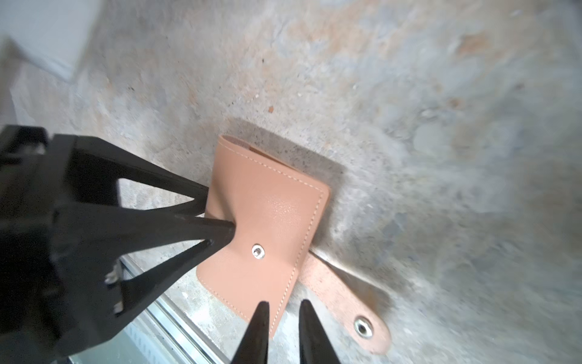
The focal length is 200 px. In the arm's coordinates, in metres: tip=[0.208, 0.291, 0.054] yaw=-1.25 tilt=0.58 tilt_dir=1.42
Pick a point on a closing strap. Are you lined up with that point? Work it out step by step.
Closing strap: at (343, 299)
Spot straight below the gripper: (309, 270)
Offset right in the image ≈ 0.021 m
Offset up in the image ≈ -0.011 m
Image right, in the arm's axes = (cos(yaw), sin(yaw)) = (cos(-1.25), sin(-1.25)) = (0.315, -0.949)
Image up, in the arm's axes = (-sin(yaw), cos(yaw)) = (0.949, 0.315)
Move = offset right × image right + offset up × image up = 0.021 × (0.315, -0.949) + (-0.011) × (0.949, 0.315) = (-0.004, -0.023) m
New position = tip + move = (0.208, 0.291) + (-0.004, -0.023) = (0.204, 0.268) m
Distance to move = √((-0.004)² + (-0.023)²) = 0.023 m
Lined up (within 0.02 m)? 0.023 ≥ 0.02, so no
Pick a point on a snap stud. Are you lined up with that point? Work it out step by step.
Snap stud: at (258, 252)
Spot straight below the gripper: (309, 270)
Offset right in the image ≈ -0.028 m
Offset up in the image ≈ 0.012 m
Image right, in the arm's axes = (cos(yaw), sin(yaw)) = (cos(-1.25), sin(-1.25)) = (0.315, -0.949)
Image up, in the arm's axes = (-sin(yaw), cos(yaw)) = (0.949, 0.315)
Move = offset right × image right + offset up × image up = -0.028 × (0.315, -0.949) + 0.012 × (0.949, 0.315) = (0.003, 0.030) m
New position = tip + move = (0.208, 0.291) + (0.003, 0.030) = (0.211, 0.321) m
Distance to move = √(0.003² + 0.030²) = 0.030 m
Lined up (within 0.02 m)? 0.030 ≥ 0.02, so no
